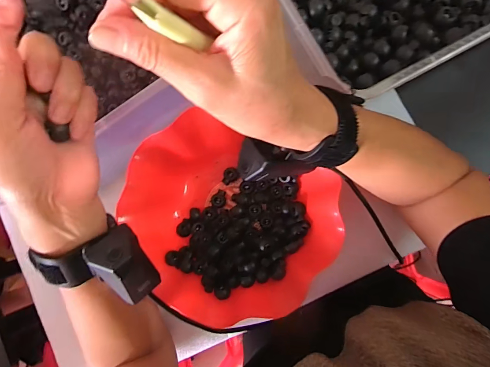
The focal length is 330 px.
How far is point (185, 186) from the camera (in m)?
0.332
